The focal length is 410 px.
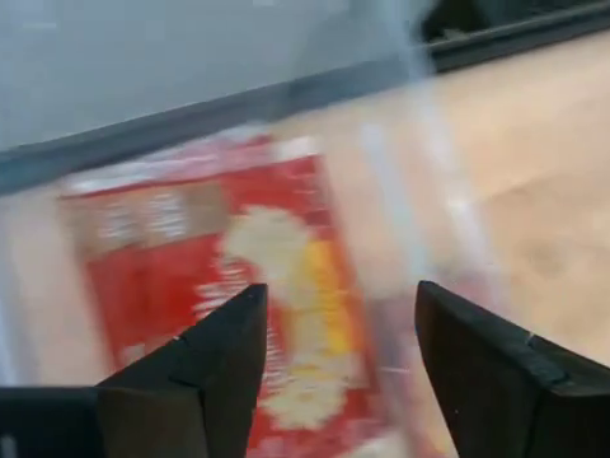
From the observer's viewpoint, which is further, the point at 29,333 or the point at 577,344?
the point at 577,344

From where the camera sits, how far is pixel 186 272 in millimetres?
213

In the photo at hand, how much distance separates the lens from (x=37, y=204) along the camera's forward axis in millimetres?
258

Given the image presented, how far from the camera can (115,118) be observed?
10.84 inches

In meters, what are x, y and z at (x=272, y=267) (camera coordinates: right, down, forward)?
(-0.017, 0.021, 0.220)

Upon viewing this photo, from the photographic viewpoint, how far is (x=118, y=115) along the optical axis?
0.276m

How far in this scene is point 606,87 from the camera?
0.390 m

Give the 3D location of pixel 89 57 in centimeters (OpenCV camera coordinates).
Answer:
(-14.5, -11.5, 27.9)

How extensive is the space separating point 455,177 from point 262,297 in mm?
276

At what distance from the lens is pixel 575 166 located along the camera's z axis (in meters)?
0.364

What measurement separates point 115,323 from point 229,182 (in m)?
0.093

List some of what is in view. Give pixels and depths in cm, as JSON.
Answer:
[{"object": "red popcorn bag", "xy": [183, 283], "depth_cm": 21.2}]

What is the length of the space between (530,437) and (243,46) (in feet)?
0.976

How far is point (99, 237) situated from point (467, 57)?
31.2cm

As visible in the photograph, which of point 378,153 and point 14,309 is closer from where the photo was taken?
point 14,309

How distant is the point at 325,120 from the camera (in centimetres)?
31.4

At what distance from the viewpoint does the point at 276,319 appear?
0.703ft
